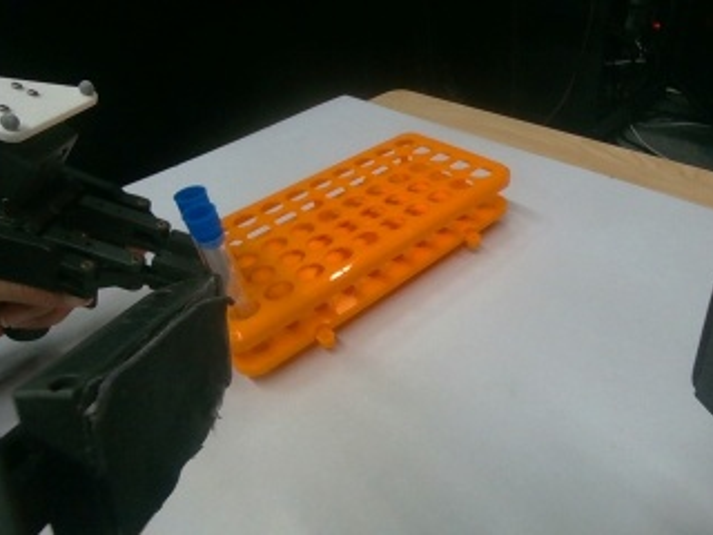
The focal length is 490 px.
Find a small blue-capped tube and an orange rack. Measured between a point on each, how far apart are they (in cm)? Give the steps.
Small blue-capped tube: pixel (197, 208), depth ≈ 23.5 cm
Orange rack: pixel (337, 237), depth ≈ 32.4 cm
Offset in the image plane ≈ 5.6 cm
Depth offset = 32.4 - 23.5 = 8.9 cm
Straight-line distance = √(offset in the image plane² + depth offset²) = √(5.6² + 8.9²) = 10.5 cm
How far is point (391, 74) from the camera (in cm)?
159.6
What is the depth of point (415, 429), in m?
0.261
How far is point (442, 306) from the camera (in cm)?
33.1
